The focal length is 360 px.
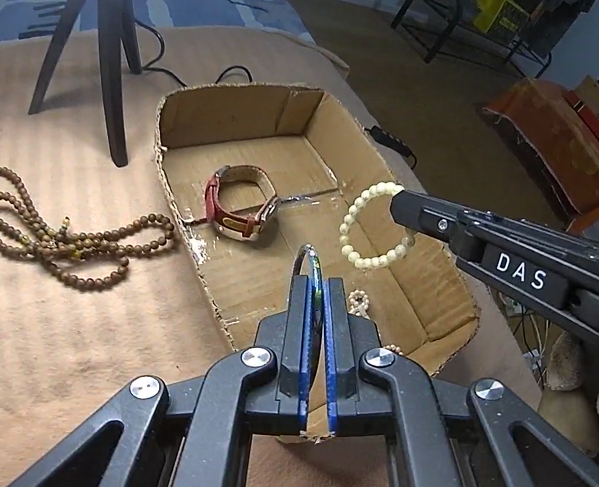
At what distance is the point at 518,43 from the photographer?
1760 mm

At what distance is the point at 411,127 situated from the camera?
1.12 meters

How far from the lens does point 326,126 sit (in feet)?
1.10

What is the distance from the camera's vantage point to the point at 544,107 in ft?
3.76

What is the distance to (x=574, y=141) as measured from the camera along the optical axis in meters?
1.08

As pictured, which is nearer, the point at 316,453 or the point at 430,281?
the point at 316,453

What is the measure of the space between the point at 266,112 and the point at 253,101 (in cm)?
2.1

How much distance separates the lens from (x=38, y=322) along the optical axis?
18.8 centimetres

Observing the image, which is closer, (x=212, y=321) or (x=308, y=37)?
(x=212, y=321)

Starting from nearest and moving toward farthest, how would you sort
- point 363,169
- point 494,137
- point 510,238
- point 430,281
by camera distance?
1. point 510,238
2. point 430,281
3. point 363,169
4. point 494,137

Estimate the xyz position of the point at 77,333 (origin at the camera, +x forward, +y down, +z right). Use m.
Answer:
(0.197, 0.064, -0.145)

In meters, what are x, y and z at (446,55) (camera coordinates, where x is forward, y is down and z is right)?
(1.702, -1.059, 0.843)

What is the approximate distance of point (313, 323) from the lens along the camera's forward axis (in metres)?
0.11

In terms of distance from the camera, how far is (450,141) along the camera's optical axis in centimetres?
117.0

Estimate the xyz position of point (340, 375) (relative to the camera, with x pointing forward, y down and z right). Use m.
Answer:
(0.083, 0.033, 0.010)

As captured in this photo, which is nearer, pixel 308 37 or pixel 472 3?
pixel 308 37

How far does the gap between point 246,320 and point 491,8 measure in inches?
82.95

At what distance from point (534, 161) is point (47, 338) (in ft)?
5.45

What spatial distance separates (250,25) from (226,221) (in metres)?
0.40

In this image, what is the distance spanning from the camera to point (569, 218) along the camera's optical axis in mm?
1192

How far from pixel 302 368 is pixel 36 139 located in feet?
1.03

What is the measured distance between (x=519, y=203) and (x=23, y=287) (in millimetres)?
1392

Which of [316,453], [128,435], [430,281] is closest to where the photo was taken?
[128,435]
